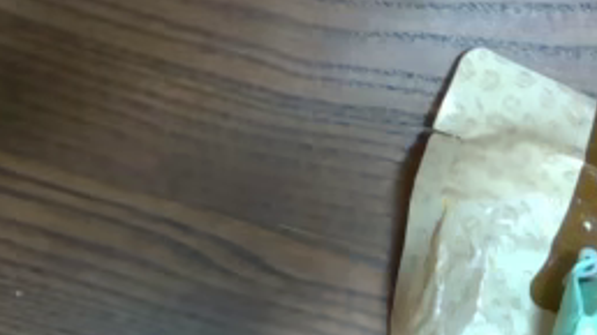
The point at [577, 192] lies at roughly twenty-one centimetres from the camera.
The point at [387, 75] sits twenty-two centimetres from the camera.
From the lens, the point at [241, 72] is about twenty-two centimetres away.
